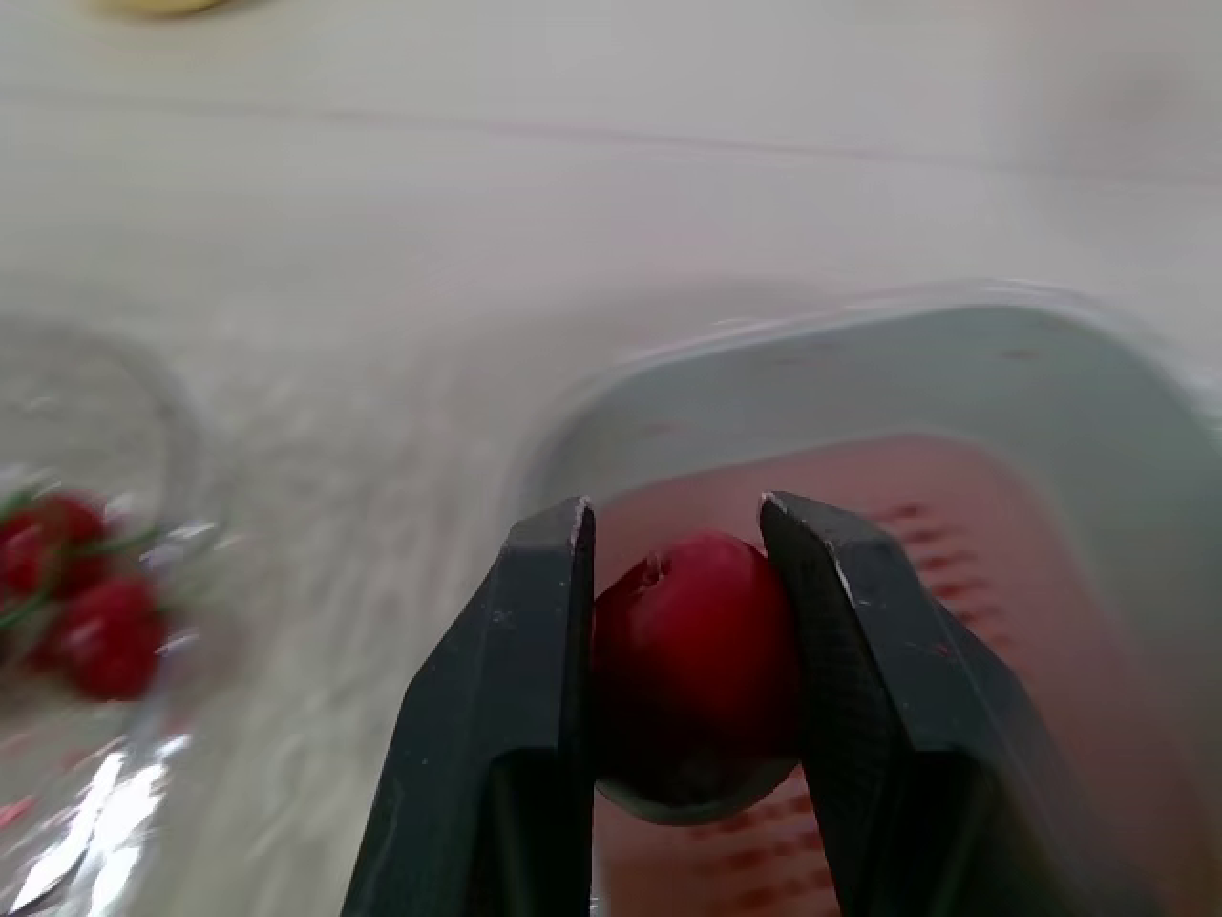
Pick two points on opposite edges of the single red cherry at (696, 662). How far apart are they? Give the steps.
Physical size ≈ 3.1 cm
Opposite edges: (696, 535), (696, 822)
Apparent size = 822 − 535 = 287 px
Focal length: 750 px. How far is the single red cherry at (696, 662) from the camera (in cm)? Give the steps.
Depth = focal length × physical size / apparent size = 750 × 3.1 / 287 = 8.1 cm
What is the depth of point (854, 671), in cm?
6.5
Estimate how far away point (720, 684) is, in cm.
7.7
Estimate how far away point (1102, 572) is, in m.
0.193
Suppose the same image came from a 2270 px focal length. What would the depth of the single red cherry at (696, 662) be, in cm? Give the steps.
Depth = focal length × physical size / apparent size = 2270 × 3.1 / 287 = 24.5 cm
